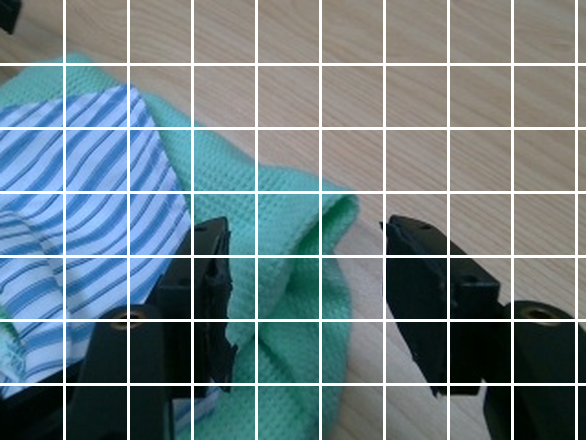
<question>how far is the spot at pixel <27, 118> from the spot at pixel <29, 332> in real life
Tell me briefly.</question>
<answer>approx 8.8 cm</answer>
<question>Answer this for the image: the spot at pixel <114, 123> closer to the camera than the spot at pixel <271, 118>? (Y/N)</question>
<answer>Y</answer>
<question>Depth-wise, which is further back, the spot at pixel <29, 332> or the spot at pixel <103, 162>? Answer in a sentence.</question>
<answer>It's the spot at pixel <103, 162>.</answer>
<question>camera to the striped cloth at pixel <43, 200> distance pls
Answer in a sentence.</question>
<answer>Its depth is about 13.2 cm.</answer>
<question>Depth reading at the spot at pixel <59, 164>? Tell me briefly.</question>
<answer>About 13.5 cm.</answer>
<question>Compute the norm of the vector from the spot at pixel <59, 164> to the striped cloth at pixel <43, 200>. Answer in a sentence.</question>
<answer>It's about 1.4 cm.</answer>
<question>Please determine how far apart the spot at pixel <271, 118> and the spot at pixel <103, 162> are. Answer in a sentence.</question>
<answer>They're about 7.7 cm apart.</answer>
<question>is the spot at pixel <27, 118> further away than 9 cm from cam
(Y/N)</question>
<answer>Y</answer>
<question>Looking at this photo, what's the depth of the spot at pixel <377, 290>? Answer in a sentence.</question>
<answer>I'd say 14.2 cm.</answer>
